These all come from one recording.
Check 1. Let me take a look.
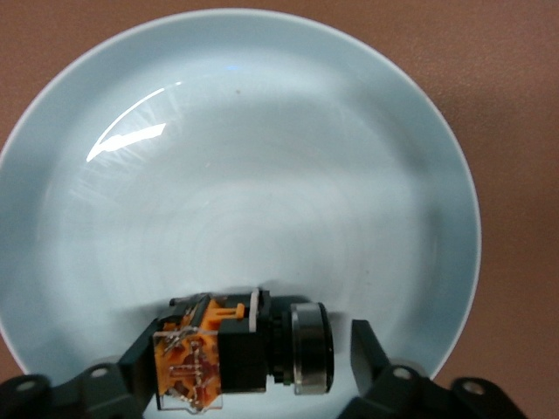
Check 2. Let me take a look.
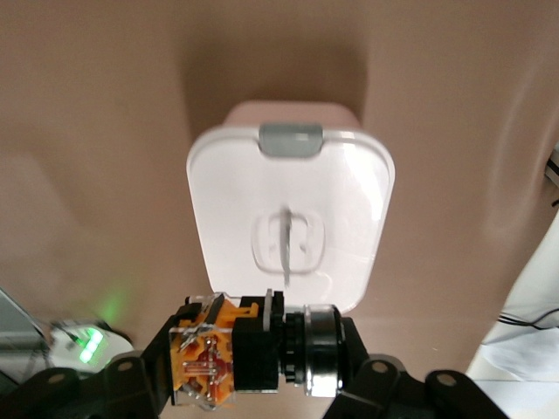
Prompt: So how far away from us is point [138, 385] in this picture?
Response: 3.9 inches

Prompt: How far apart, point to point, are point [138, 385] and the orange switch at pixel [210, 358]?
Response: 1.2 inches

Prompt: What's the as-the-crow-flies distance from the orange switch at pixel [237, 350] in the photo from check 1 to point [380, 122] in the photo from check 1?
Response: 3.9 inches

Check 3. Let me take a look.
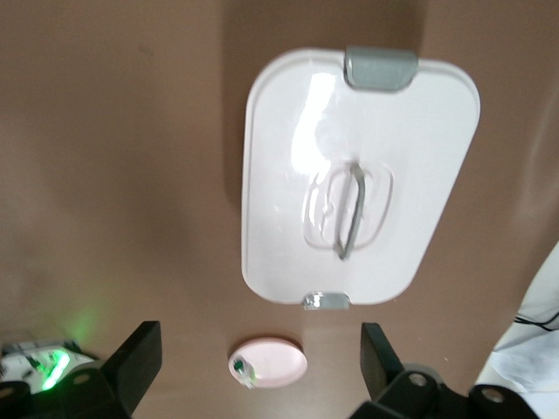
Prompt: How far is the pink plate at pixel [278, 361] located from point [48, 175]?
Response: 23.9 inches

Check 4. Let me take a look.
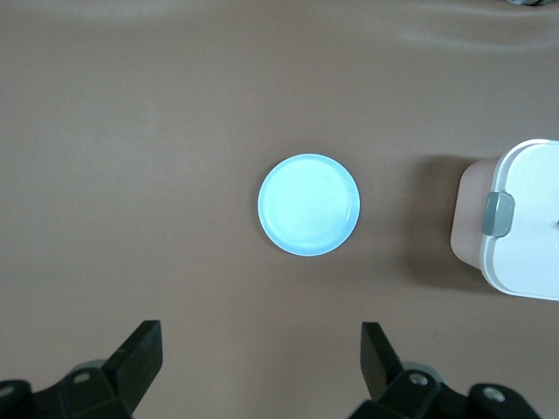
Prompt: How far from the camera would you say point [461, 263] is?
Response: 26.1 inches

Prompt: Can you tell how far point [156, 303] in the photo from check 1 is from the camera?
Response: 5.6 inches

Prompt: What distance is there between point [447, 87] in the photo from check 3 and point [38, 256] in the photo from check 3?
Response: 26.9 inches

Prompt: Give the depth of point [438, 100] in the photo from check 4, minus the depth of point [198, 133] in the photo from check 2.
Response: 4.4 inches

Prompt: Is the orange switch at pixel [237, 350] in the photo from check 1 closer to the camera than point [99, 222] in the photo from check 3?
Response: yes

